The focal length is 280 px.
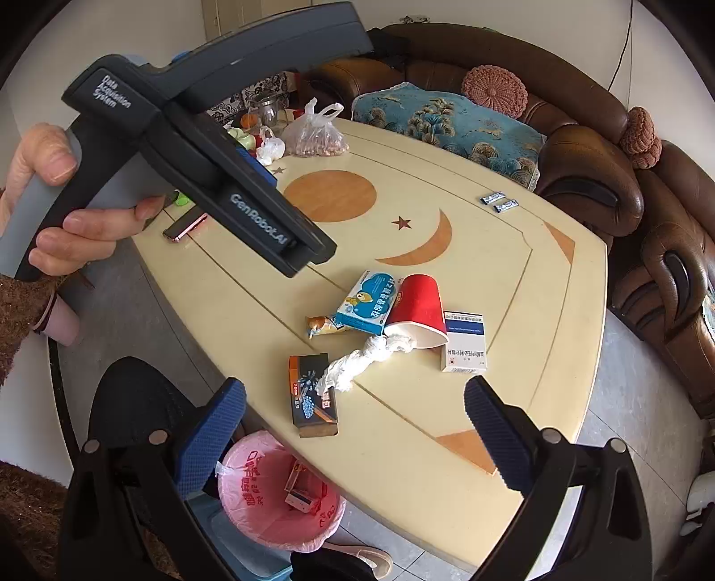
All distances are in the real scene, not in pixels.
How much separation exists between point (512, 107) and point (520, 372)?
137.0cm

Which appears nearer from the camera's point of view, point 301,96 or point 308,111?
point 308,111

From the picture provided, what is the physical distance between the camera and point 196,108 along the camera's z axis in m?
0.06

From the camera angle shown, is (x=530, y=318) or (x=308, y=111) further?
(x=308, y=111)

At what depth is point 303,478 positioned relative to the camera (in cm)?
62.6

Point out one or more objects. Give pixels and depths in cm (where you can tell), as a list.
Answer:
- brown sofa [581, 170]
- pink-lined bin [281, 492]: 57.5 cm

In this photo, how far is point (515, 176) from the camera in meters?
0.85

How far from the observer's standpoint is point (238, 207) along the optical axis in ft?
0.28

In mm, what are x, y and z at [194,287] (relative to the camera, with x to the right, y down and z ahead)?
(-286, -27, 433)

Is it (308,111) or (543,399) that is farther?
(308,111)

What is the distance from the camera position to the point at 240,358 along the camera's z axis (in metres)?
0.36

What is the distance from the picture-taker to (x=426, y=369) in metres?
0.35

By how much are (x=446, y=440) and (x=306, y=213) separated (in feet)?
1.53

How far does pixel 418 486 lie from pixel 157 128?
1.228ft

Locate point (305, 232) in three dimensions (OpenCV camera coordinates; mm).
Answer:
(-18, -26, 100)

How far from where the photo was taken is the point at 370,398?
1.090 ft

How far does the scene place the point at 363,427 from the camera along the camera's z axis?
0.31m

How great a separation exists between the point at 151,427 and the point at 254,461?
270 mm
